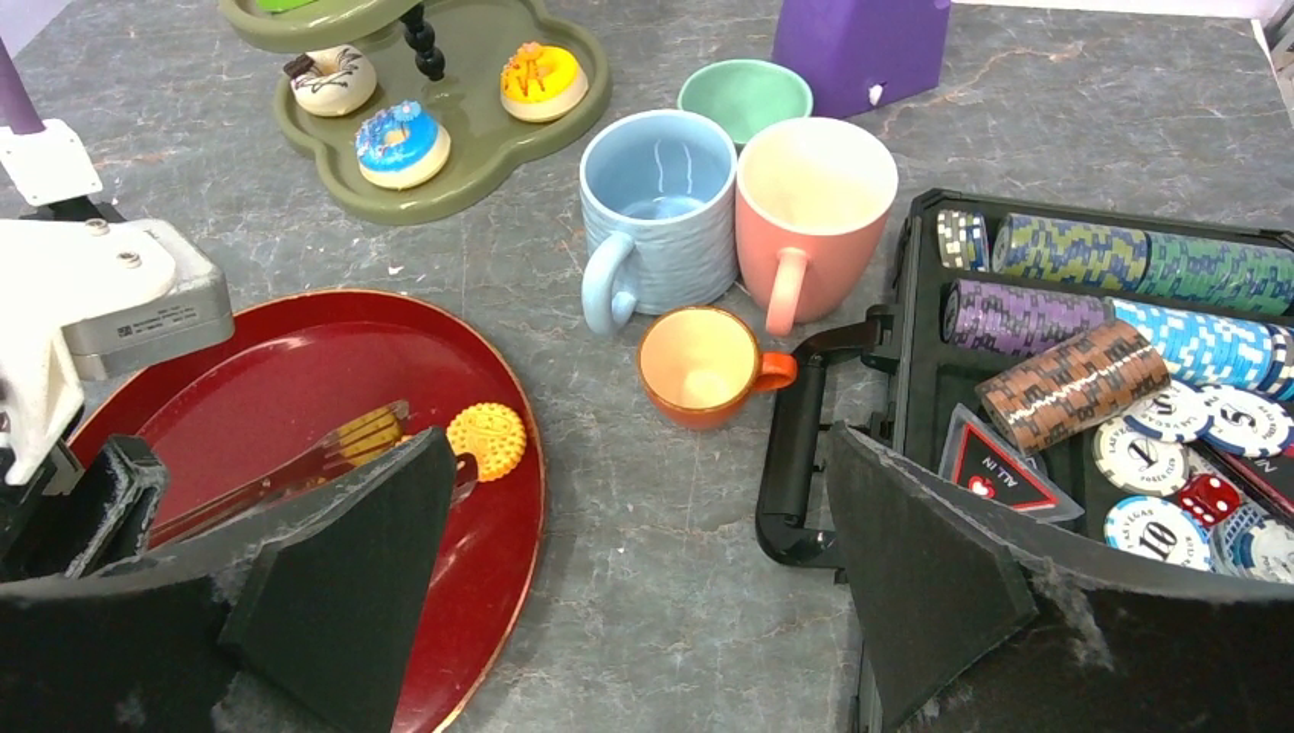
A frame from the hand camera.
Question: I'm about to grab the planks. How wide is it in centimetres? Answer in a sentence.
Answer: No planks in view, so I can't say.

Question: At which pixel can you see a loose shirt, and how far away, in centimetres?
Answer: No loose shirt in view, so I can't say.

Question: Looking at the picture, what's the actual width of the small orange cup in centimetres? Tell me briefly.
Answer: Best guess: 6.5 centimetres.

